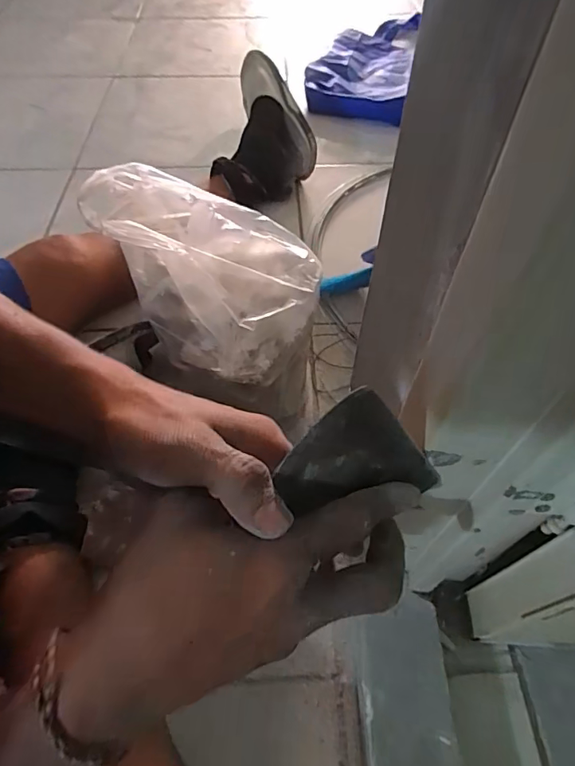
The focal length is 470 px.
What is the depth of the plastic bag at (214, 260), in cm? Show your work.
Opposite edges: (78, 205), (316, 308)
Real span: about 27.4 cm
Span in the image = sqrt((316 - 78)^2 + (308 - 205)^2) = 259 px
Distance from the camera = focal length * real span / span in the image = 470 * 27.4 / 259 = 49.7 cm
